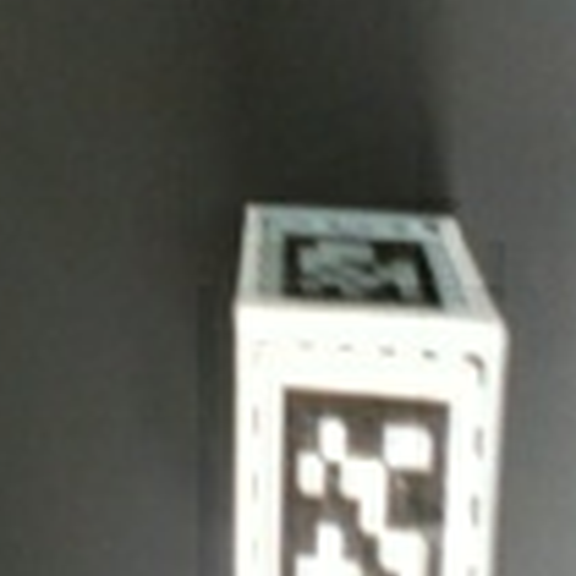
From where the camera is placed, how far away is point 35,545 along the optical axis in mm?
136

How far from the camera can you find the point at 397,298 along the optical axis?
106 mm

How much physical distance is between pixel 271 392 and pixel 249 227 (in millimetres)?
25

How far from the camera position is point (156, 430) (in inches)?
5.23

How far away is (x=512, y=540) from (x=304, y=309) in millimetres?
53

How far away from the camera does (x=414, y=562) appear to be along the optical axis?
4.07 inches

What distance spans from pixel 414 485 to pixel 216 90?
0.148ft

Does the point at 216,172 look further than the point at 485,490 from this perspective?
Yes

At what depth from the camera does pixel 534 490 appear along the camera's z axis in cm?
13.4

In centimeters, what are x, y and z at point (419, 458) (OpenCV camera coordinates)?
(1.5, 1.1, 10.2)

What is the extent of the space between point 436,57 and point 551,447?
0.125ft

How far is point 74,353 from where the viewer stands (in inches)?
5.16

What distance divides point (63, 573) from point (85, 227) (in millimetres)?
32

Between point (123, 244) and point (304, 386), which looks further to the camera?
point (123, 244)

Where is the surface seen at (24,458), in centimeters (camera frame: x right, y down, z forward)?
(-4.1, 1.5, 13.4)

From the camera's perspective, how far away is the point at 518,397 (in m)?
0.132

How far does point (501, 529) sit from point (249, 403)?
5.3 centimetres

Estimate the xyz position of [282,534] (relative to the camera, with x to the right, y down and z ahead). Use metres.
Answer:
(-0.001, 0.017, 0.103)

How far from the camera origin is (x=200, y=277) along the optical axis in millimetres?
130

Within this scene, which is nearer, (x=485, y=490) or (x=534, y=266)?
(x=485, y=490)

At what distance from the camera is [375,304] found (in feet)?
0.338
